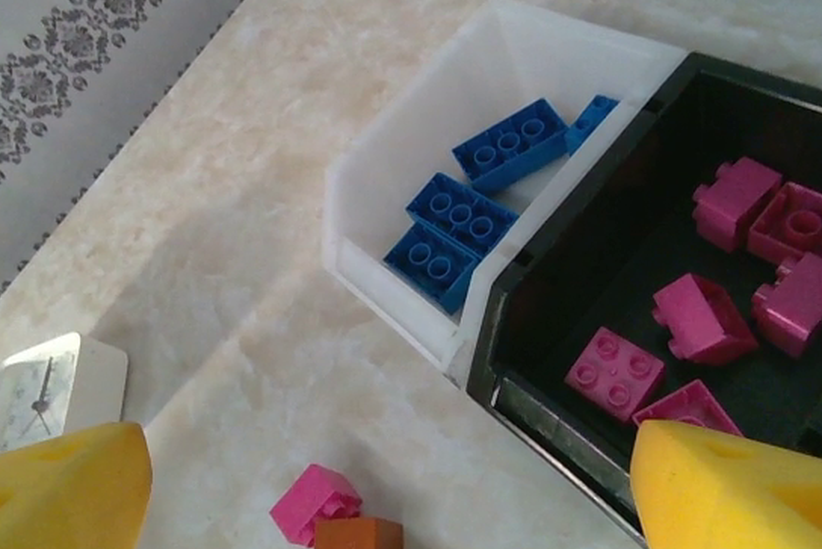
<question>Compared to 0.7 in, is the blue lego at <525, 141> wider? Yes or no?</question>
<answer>Yes</answer>
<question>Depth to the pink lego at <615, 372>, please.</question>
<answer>Approximately 10.3 in</answer>
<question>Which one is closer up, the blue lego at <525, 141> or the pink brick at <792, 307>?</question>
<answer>The pink brick</answer>
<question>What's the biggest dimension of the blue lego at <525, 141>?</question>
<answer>Approximately 2.5 in</answer>
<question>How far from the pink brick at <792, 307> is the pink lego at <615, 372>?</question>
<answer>Approximately 2.9 in</answer>
